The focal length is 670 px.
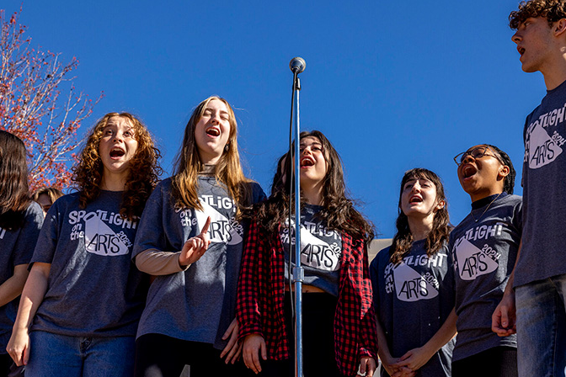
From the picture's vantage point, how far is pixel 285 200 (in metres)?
3.28

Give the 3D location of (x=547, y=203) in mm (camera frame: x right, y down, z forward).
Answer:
(1006, 56, 2574)

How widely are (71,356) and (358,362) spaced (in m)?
1.30

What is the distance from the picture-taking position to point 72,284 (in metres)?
3.15

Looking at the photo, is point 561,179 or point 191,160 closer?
point 561,179

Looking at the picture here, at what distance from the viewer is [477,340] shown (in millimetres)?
3133

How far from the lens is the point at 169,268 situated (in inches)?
117

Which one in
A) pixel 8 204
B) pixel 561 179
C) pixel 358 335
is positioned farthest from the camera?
pixel 8 204

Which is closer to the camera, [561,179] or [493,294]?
[561,179]

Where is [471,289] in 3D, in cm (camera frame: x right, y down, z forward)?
(91, 49, 328)

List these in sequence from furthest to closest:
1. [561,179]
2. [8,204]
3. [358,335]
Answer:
[8,204], [358,335], [561,179]

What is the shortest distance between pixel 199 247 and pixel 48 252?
0.92 m

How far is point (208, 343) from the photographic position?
9.79 ft

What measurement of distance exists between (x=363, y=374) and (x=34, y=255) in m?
1.68

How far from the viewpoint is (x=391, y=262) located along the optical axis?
386 centimetres

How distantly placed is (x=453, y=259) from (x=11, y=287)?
227 centimetres

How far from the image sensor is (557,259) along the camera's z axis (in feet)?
7.96

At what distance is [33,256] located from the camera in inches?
129

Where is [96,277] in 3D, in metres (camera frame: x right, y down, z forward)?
(-0.88, 0.42, 3.18)

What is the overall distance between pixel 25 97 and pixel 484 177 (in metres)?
9.21

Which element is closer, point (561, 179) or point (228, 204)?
point (561, 179)

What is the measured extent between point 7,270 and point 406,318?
2.14 meters

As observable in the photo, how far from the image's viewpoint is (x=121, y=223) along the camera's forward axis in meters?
3.31
